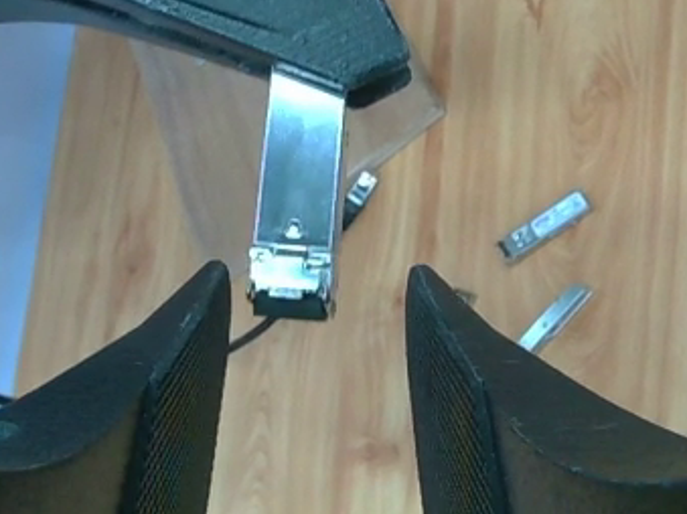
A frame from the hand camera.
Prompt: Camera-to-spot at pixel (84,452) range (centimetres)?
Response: Maybe 6.9 centimetres.

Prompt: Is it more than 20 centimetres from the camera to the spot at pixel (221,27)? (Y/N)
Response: N

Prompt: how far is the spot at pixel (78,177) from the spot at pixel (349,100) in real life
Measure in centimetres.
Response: That's roughly 64.7 centimetres.

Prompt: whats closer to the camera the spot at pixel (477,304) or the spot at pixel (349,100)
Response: The spot at pixel (349,100) is closer.

